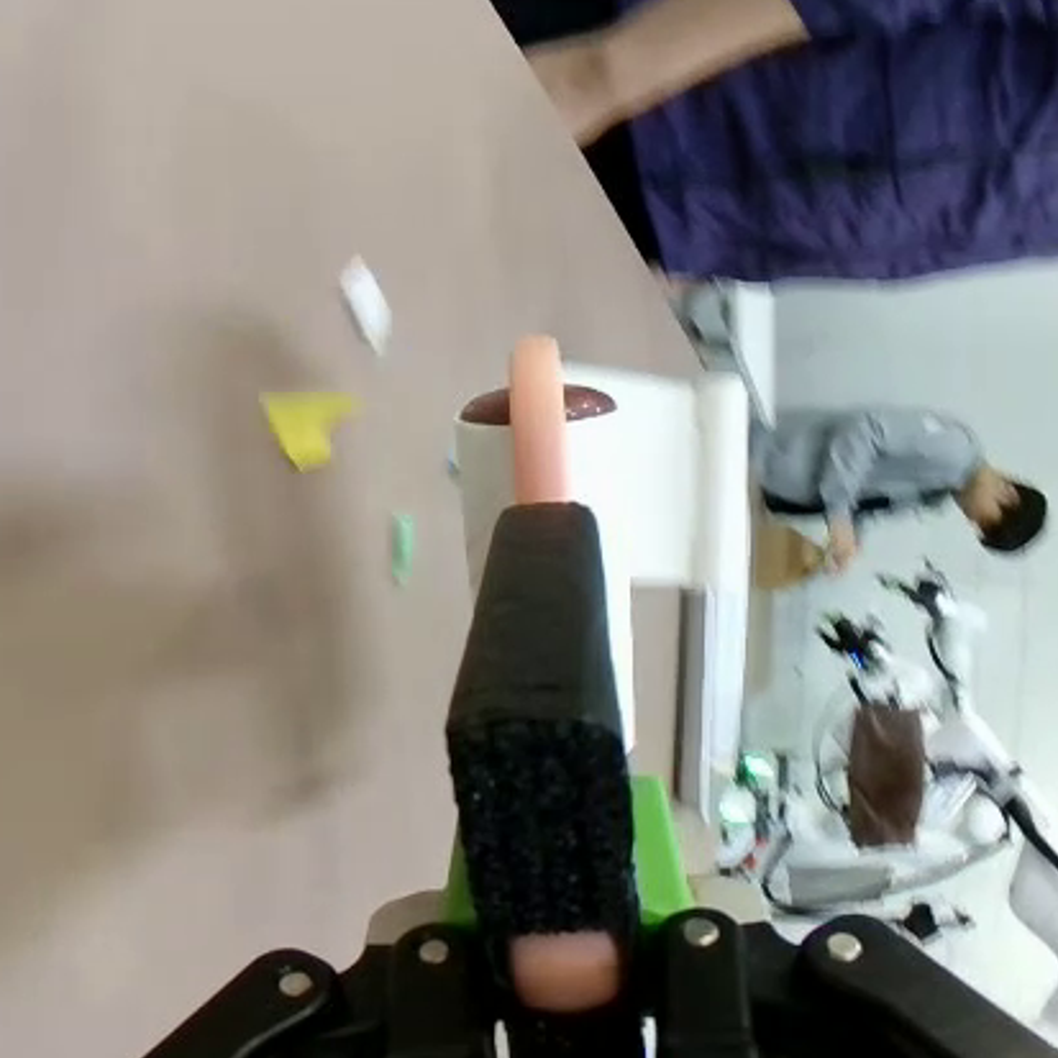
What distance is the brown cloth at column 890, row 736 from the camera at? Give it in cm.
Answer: 95.0 cm
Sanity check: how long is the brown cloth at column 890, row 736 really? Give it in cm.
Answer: 15.2 cm
